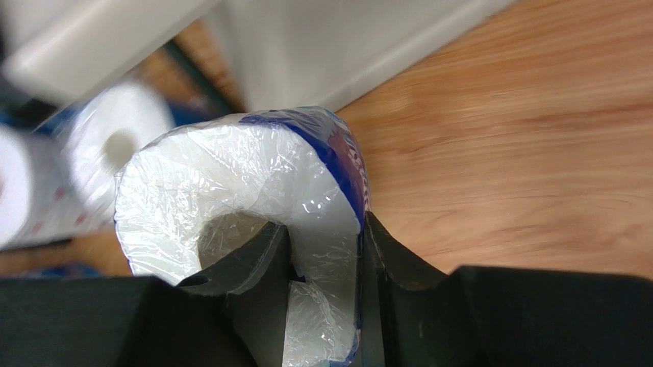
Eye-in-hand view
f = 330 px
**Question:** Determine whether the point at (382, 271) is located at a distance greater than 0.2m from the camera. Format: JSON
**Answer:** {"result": false}

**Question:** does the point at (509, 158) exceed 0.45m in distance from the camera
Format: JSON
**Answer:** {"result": false}

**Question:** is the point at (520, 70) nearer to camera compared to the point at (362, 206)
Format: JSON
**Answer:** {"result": false}

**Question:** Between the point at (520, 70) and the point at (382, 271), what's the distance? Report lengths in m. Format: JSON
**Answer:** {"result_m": 0.285}

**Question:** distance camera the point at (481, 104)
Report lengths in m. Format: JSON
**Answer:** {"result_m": 0.293}

